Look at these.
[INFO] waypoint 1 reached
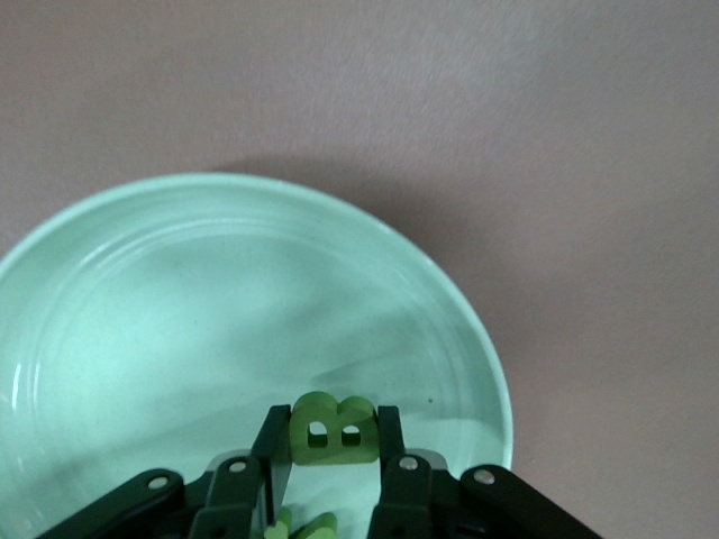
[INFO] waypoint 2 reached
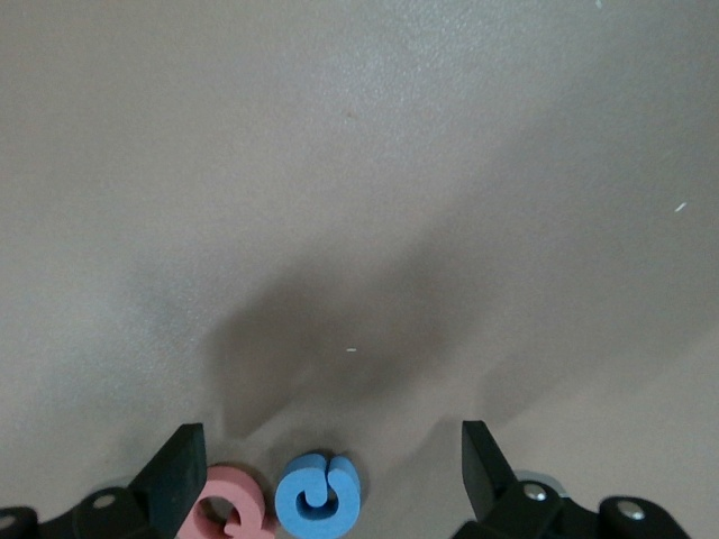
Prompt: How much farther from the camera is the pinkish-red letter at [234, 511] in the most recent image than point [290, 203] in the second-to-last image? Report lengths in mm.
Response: 28 millimetres

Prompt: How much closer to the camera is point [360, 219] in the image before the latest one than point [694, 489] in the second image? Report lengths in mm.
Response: 35 millimetres

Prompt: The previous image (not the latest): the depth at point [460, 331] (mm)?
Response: approximately 146 millimetres

